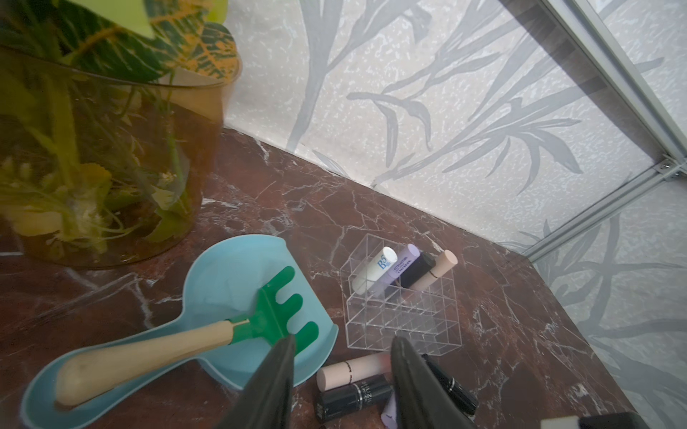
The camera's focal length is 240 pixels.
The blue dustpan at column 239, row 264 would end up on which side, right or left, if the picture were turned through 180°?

right

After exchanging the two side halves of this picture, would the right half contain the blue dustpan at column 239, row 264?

yes

